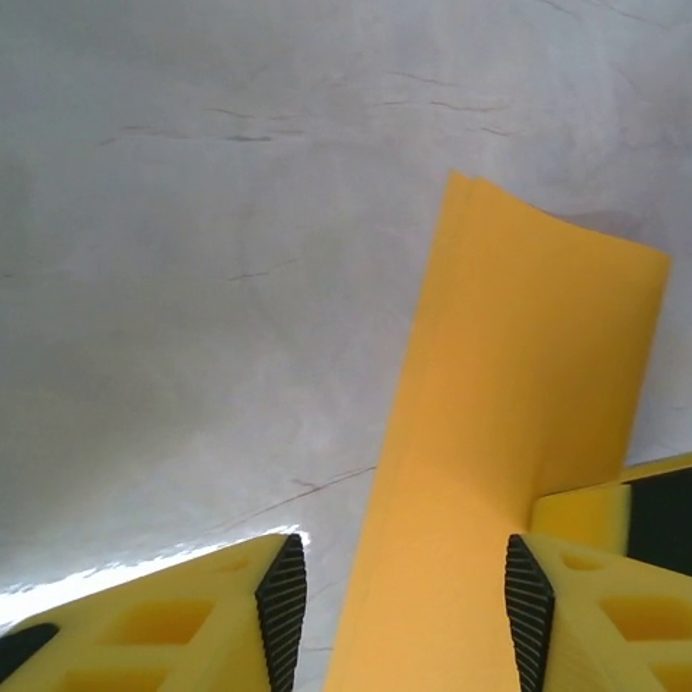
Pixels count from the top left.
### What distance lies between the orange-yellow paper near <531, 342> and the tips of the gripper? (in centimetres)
Approximately 10.2 cm.

